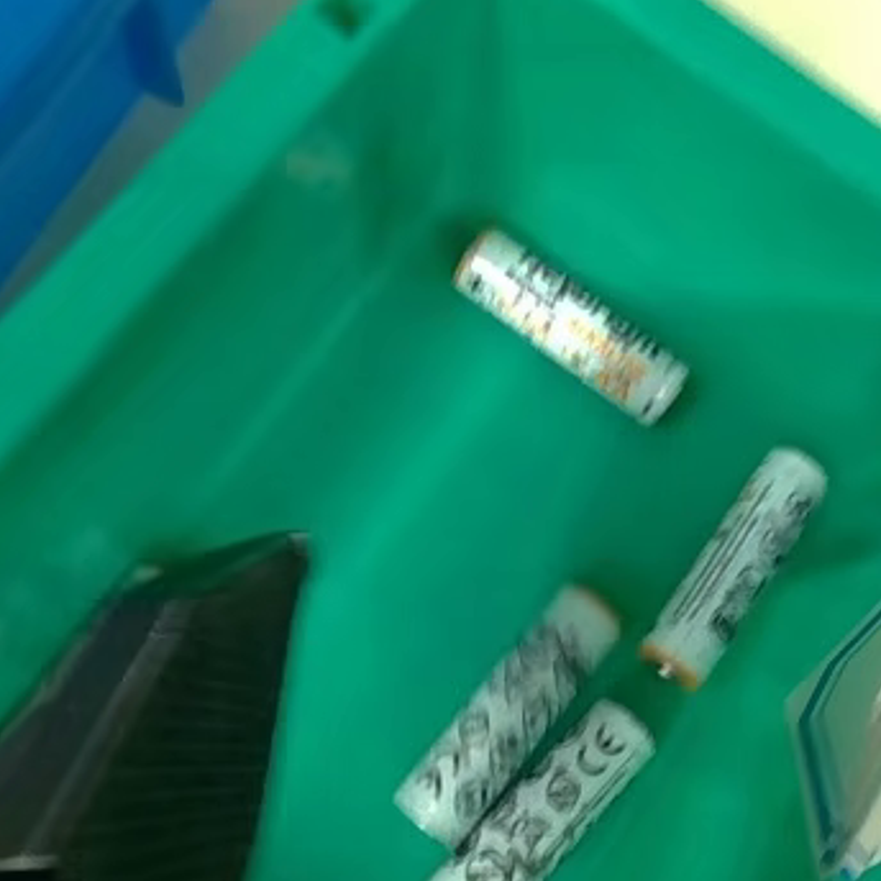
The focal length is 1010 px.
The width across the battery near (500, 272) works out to 0.6 inches.
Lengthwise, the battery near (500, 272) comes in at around 2.1 inches.
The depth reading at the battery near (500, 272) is 8.3 inches.
